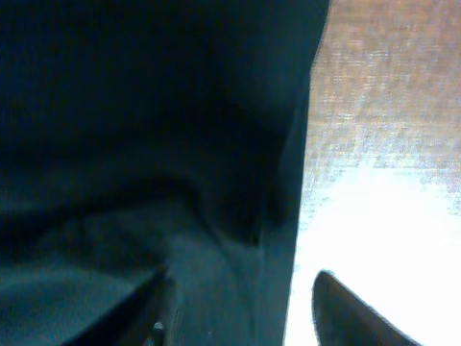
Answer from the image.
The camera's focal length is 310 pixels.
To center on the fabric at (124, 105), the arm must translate left.
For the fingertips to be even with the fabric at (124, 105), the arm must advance 0.028 m.
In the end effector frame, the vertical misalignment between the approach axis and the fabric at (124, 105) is 0.049 m up.
